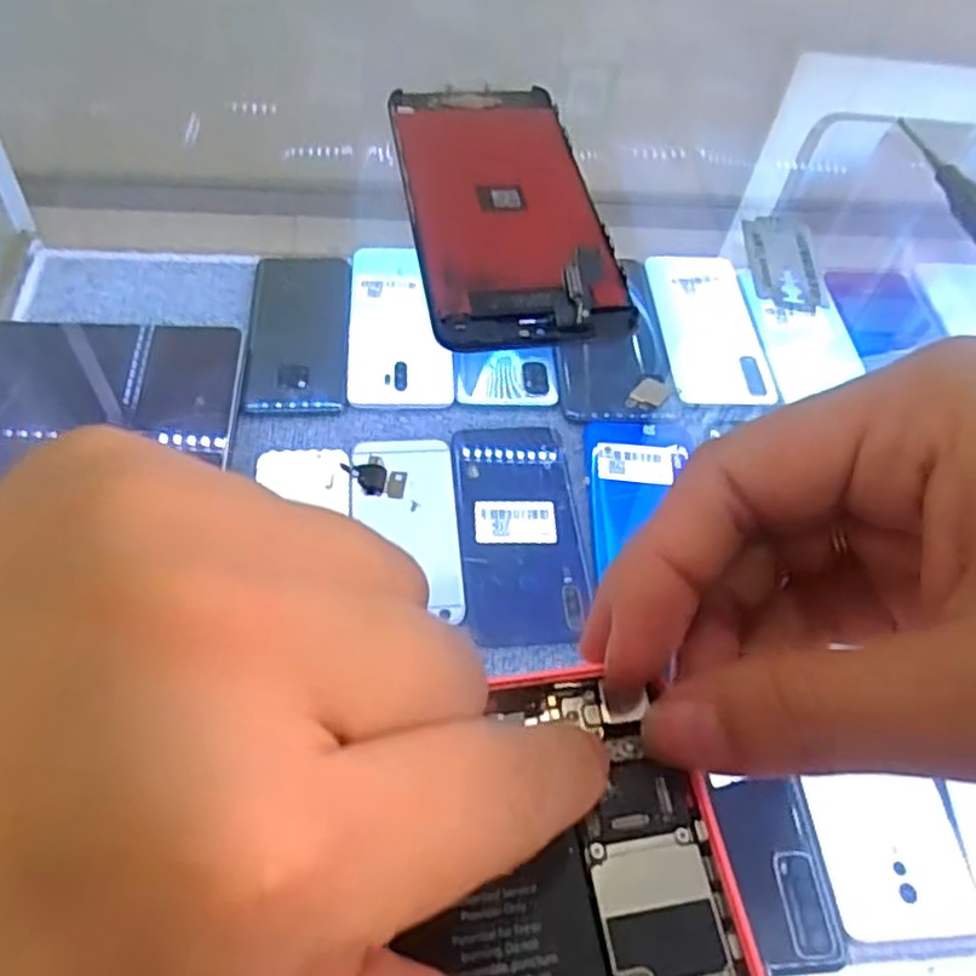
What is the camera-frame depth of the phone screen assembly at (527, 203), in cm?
23.3
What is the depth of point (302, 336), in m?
0.570
